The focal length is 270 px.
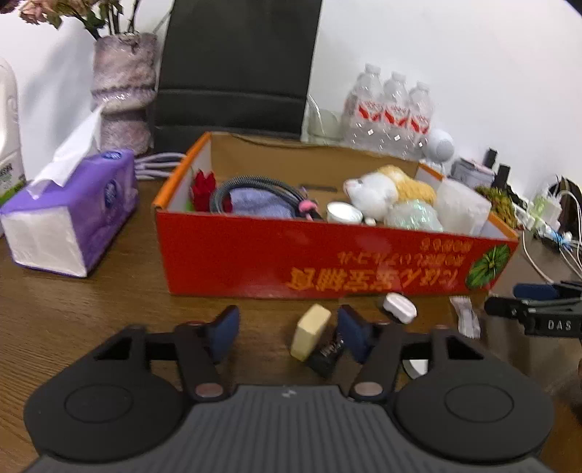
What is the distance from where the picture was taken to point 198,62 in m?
0.349

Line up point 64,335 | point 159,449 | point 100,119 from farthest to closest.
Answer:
point 100,119 → point 64,335 → point 159,449

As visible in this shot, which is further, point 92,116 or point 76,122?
point 76,122

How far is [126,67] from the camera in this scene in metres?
0.324

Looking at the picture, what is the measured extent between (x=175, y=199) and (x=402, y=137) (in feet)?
1.686

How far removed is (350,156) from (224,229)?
0.276 meters

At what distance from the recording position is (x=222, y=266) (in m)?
0.173

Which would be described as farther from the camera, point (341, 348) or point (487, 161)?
point (487, 161)

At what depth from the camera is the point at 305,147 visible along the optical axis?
0.358 metres

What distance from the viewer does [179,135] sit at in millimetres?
403

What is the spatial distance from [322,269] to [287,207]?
0.283 ft

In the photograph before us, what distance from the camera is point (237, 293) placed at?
0.623 ft

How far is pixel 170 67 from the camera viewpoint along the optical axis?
13.41 inches

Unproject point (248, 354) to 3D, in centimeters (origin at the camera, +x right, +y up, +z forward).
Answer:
(-2.6, -6.9, 15.9)

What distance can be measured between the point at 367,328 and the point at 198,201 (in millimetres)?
174

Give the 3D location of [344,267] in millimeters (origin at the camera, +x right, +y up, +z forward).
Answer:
(38, -16, 186)

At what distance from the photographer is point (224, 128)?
0.417 m

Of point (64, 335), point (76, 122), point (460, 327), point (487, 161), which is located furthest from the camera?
point (487, 161)

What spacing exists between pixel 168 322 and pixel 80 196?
11.7 centimetres

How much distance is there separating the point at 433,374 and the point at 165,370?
141mm

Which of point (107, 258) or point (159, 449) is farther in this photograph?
point (107, 258)

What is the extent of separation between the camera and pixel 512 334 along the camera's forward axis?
193 mm

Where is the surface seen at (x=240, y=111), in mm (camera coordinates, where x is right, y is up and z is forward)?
(-81, 218, 407)
